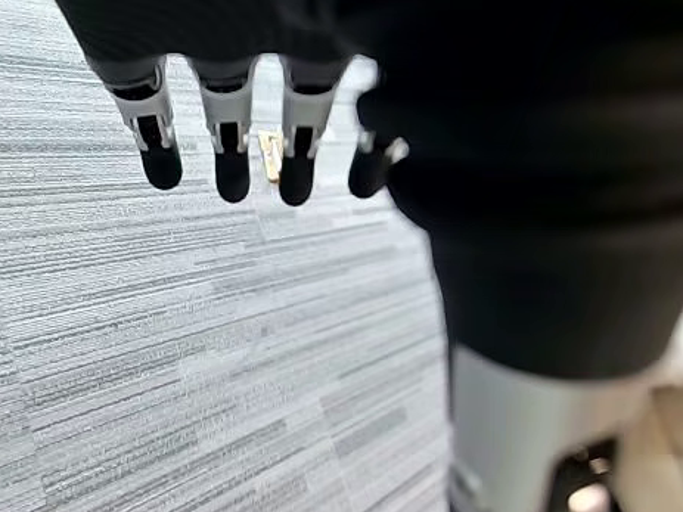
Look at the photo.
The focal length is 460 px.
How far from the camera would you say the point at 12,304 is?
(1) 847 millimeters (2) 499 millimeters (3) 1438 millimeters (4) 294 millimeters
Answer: (2) 499 millimeters
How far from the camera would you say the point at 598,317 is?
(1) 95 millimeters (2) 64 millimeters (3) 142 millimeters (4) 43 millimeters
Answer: (2) 64 millimeters
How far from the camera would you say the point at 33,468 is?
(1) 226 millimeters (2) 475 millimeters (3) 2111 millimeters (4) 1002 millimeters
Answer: (2) 475 millimeters
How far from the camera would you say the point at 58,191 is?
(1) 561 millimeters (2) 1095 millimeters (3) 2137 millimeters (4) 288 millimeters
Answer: (1) 561 millimeters
